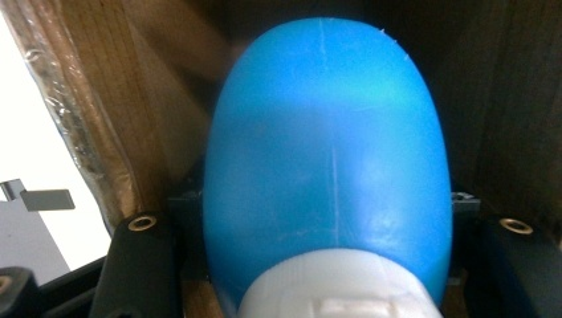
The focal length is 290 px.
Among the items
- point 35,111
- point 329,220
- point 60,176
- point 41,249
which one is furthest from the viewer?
point 41,249

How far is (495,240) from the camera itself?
6.5 cm

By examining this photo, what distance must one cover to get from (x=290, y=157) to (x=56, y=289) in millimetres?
62

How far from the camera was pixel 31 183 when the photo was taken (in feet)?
0.837

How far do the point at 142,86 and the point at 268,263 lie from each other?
0.173ft

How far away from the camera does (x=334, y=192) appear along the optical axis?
63 millimetres

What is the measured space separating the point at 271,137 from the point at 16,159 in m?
0.289

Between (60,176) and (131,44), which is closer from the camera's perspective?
(131,44)

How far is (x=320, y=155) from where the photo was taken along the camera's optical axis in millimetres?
64

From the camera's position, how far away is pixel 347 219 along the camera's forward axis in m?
0.062

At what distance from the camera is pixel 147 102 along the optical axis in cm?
7.5

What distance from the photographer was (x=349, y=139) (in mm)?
64

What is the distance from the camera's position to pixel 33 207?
26.2 cm

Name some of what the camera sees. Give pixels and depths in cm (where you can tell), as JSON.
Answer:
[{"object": "white cap", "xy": [338, 289]}, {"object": "blue bottle", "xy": [328, 164], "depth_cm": 6.3}]

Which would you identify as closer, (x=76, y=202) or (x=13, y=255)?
(x=76, y=202)

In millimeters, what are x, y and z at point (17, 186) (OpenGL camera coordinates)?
(-259, -27, -281)

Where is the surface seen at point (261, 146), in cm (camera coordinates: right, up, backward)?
(-0.4, 0.3, -6.7)
